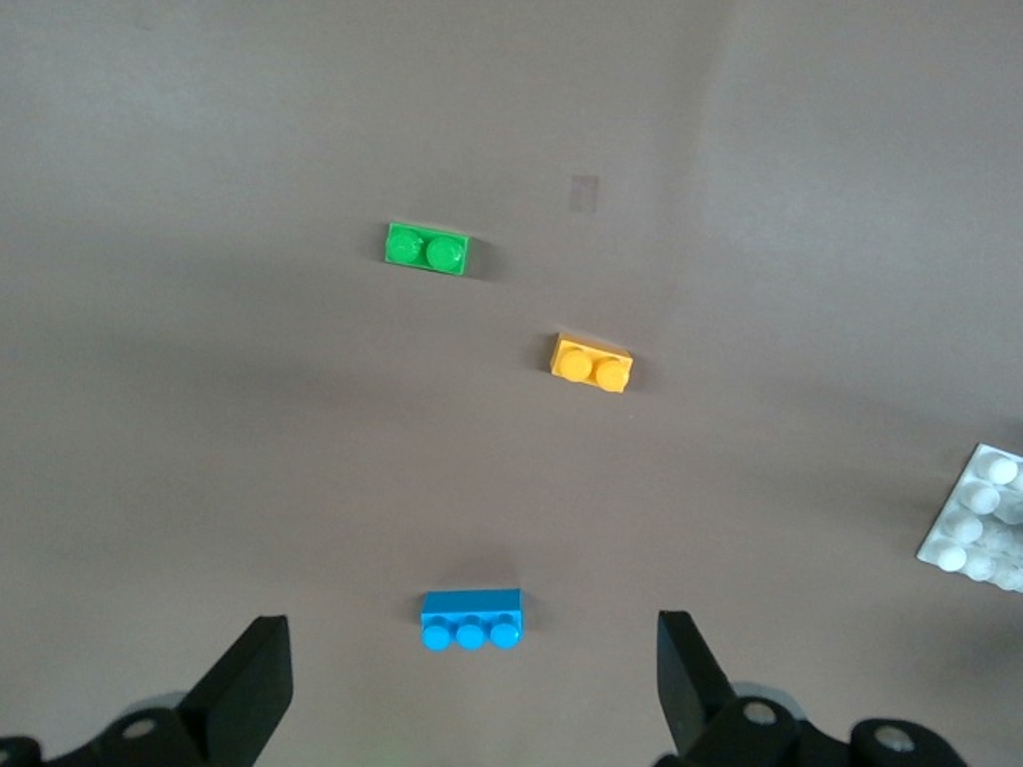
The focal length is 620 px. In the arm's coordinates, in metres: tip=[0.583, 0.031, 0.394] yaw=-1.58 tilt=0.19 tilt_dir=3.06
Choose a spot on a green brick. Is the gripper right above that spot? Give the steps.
Green brick: at (429, 246)
Spot straight below the gripper: (509, 338)
Gap right in the image ≈ -0.060 m
Gap up in the image ≈ 0.083 m
Image right, in the arm's axes = (cos(yaw), sin(yaw)) = (cos(-1.58), sin(-1.58)) = (-0.009, -1.000)
Image up, in the arm's axes = (-sin(yaw), cos(yaw)) = (1.000, -0.009)
Move = gap right * image right + gap up * image up = -0.060 * (-0.009, -1.000) + 0.083 * (1.000, -0.009) = (0.084, 0.059) m
Goal = tip + move = (0.583, 0.031) + (0.084, 0.059) = (0.667, 0.090) m
Distance to move = sqrt(0.084^2 + 0.059^2) = 0.103 m
Lined up (within 0.02 m)? 0.103 >= 0.02, so no
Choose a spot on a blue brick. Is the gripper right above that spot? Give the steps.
Blue brick: at (472, 620)
Spot straight below the gripper: (509, 338)
Gap right in the image ≈ -0.041 m
Gap up in the image ≈ -0.255 m
Image right, in the arm's axes = (cos(yaw), sin(yaw)) = (cos(-1.58), sin(-1.58)) = (-0.009, -1.000)
Image up, in the arm's axes = (-sin(yaw), cos(yaw)) = (1.000, -0.009)
Move = gap right * image right + gap up * image up = -0.041 * (-0.009, -1.000) + (-0.255) * (1.000, -0.009) = (-0.255, 0.043) m
Goal = tip + move = (0.583, 0.031) + (-0.255, 0.043) = (0.328, 0.074) m
Distance to move = sqrt((-0.255)^2 + 0.043^2) = 0.259 m
Lined up (within 0.02 m)? 0.259 >= 0.02, so no
